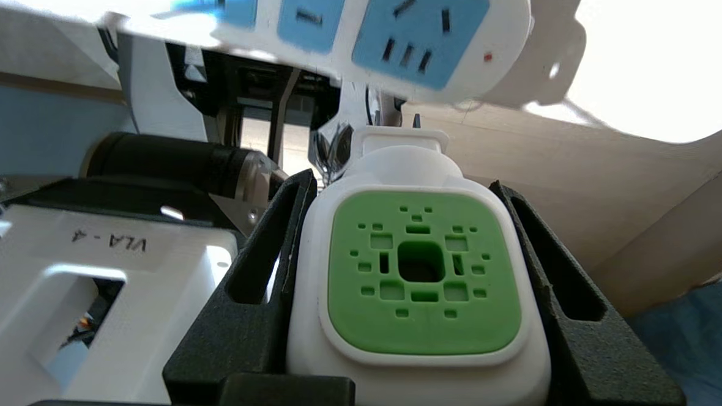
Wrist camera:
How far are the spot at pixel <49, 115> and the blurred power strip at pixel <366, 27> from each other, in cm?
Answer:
Around 126.2 centimeters.
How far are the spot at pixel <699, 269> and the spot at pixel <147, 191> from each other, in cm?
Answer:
Around 149.4 centimeters.
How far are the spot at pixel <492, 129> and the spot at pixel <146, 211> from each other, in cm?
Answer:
Around 98.7 centimeters.
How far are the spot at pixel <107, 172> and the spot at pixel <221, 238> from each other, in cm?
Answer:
Around 15.2 centimeters.
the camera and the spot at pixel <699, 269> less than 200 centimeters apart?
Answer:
Yes.
